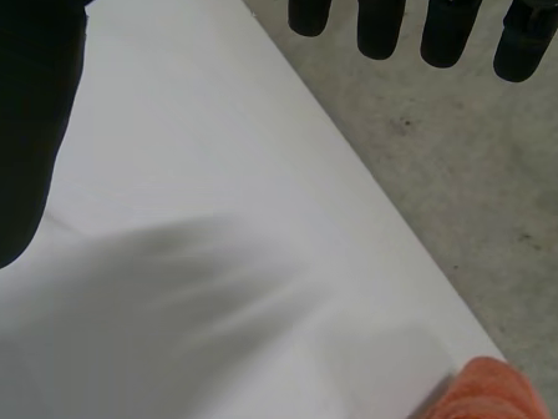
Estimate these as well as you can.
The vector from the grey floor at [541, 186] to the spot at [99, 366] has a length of 54.3 cm.
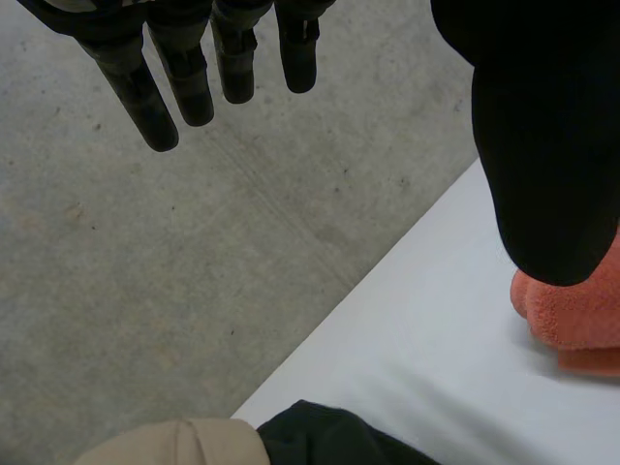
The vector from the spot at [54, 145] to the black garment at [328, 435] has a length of 57.3 cm.
